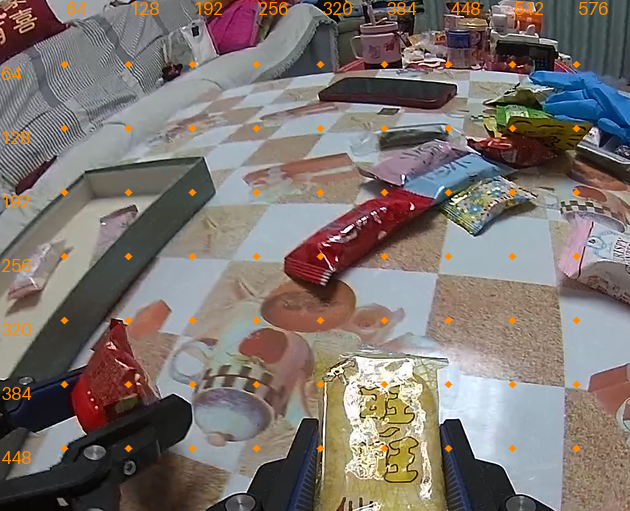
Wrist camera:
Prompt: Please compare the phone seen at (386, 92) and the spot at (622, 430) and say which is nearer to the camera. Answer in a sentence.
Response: The spot at (622, 430) is closer.

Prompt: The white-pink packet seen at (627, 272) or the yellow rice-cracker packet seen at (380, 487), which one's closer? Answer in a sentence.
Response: It's the yellow rice-cracker packet.

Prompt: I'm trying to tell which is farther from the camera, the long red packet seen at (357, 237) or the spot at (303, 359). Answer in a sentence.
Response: The long red packet seen at (357, 237) is further away.

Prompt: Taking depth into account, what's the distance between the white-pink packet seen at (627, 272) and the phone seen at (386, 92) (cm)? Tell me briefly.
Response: Just about 35.6 cm.

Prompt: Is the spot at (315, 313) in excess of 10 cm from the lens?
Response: yep

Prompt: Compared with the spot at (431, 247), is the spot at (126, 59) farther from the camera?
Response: yep

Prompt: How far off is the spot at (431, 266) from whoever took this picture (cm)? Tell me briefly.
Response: Maybe 20.9 cm.

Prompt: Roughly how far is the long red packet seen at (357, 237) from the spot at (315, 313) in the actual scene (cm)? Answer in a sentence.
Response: My estimate is 4.9 cm.

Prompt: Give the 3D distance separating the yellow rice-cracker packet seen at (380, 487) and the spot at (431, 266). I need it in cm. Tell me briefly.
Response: Close to 14.0 cm.

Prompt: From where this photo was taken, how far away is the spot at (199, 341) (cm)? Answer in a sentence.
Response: The camera is 20.4 cm from the spot at (199, 341).

